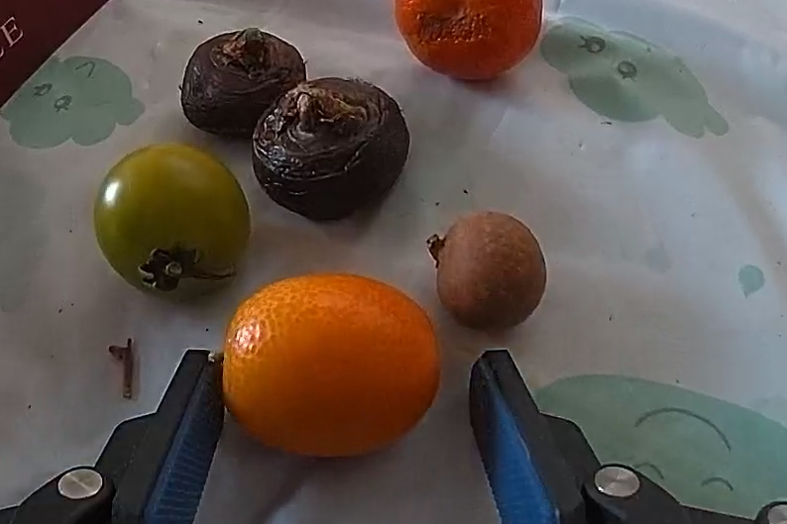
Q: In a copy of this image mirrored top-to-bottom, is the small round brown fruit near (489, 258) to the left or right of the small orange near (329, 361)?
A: right
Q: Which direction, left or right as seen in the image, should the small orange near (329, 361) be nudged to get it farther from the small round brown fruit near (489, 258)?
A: left
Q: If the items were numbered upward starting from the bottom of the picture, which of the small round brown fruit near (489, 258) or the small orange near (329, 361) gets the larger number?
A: the small round brown fruit
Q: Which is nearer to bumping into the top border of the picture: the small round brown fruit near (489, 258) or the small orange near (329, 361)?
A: the small round brown fruit
